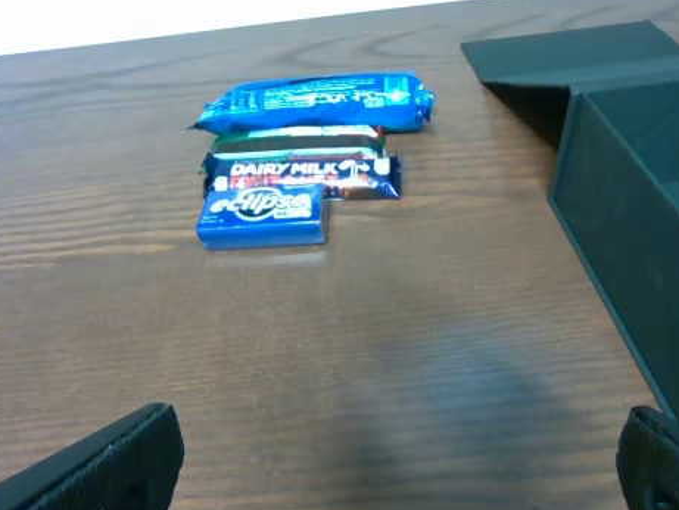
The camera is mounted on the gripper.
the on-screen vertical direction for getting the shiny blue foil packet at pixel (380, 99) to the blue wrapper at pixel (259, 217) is down
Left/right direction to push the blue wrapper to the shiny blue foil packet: right.
